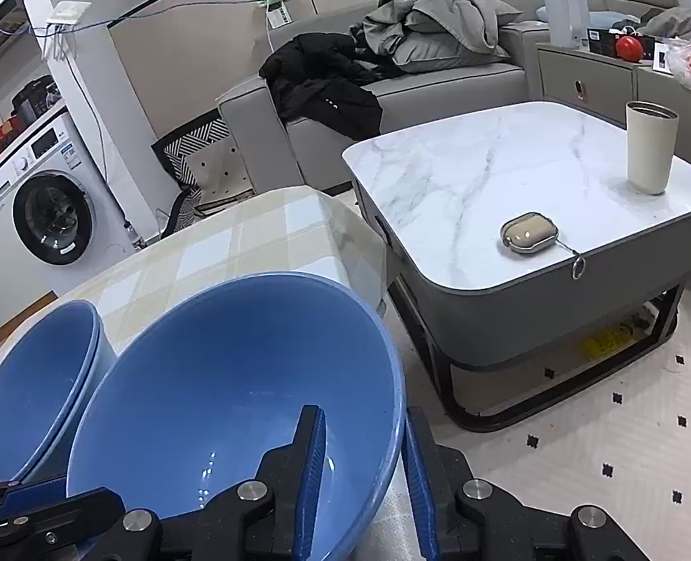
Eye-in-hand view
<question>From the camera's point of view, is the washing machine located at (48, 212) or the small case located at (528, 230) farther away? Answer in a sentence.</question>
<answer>In this photo, of the small case located at (528, 230) and the washing machine located at (48, 212), the more distant one is the washing machine.</answer>
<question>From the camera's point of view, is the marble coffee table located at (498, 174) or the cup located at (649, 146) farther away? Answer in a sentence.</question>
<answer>In this photo, of the cup located at (649, 146) and the marble coffee table located at (498, 174), the more distant one is the marble coffee table.</answer>
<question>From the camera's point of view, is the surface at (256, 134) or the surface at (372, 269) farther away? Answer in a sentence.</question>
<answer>In this photo, of the surface at (372, 269) and the surface at (256, 134), the more distant one is the surface at (256, 134).</answer>
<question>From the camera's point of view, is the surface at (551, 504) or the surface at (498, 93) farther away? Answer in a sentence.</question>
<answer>In this photo, of the surface at (498, 93) and the surface at (551, 504), the more distant one is the surface at (498, 93).</answer>
